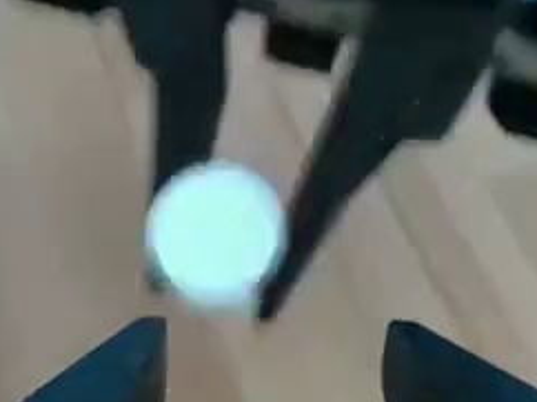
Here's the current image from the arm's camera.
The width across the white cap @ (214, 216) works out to 28 millimetres.
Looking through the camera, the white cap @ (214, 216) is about 145 millimetres away.
